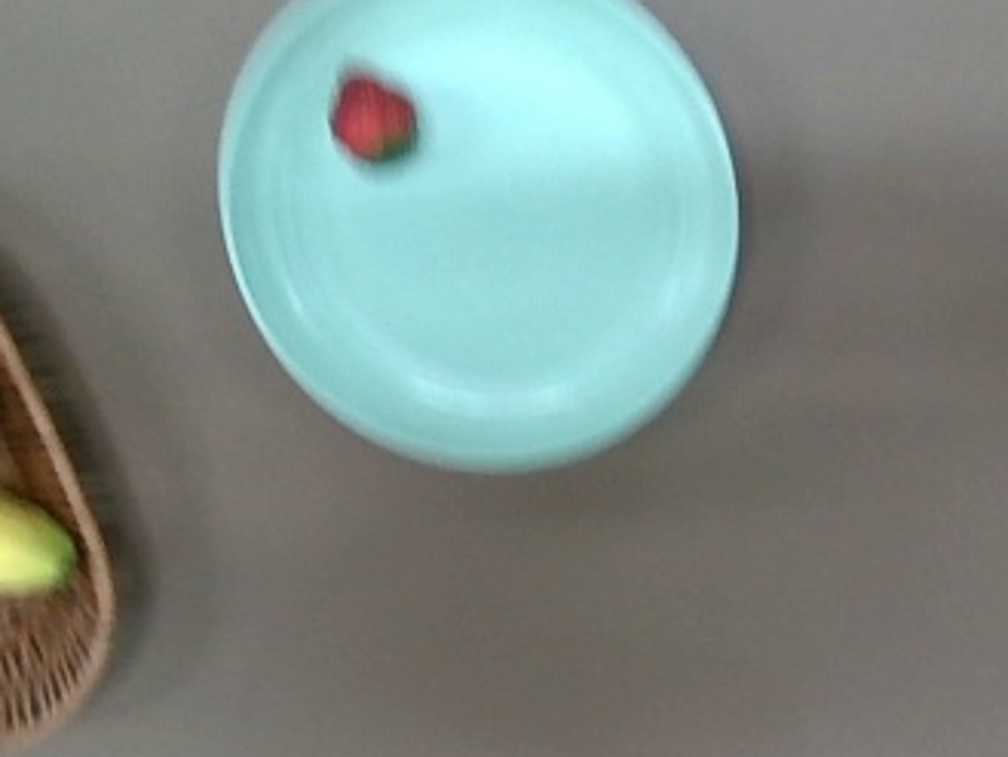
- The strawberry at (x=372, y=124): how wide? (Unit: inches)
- Around 1.2 in
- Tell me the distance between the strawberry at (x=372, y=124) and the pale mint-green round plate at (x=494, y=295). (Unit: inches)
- Around 3.3 in
